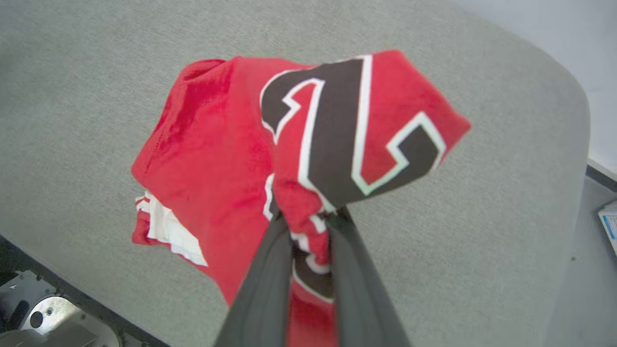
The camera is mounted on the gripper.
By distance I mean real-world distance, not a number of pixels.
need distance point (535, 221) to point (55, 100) About 52.0 cm
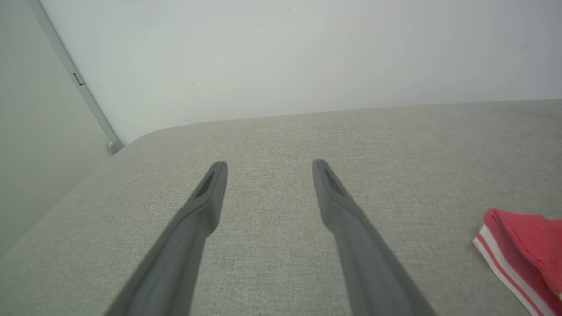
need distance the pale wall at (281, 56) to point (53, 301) About 57.5 cm
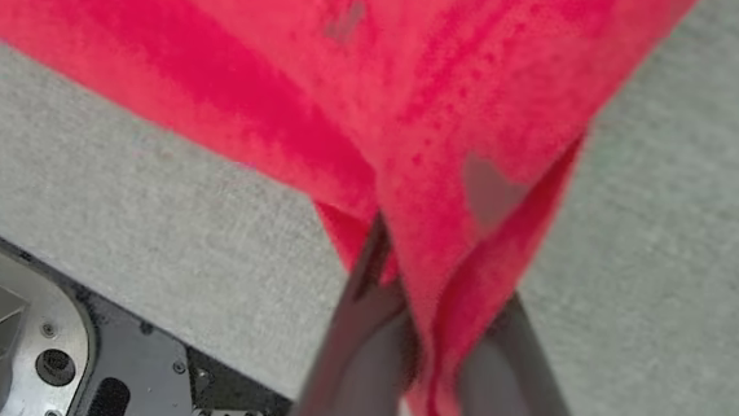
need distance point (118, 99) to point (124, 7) About 2.1 cm
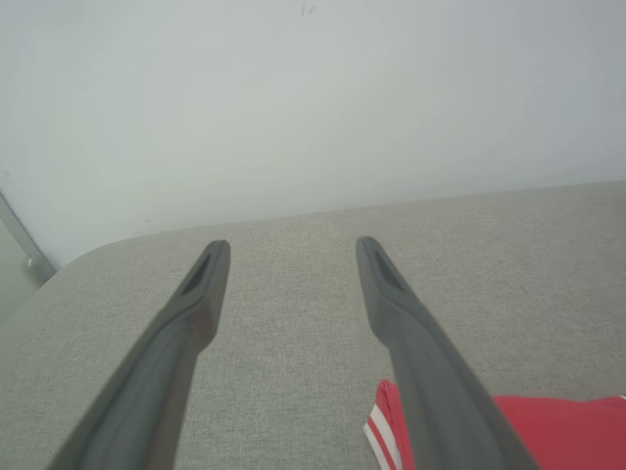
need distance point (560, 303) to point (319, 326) About 19.8 cm
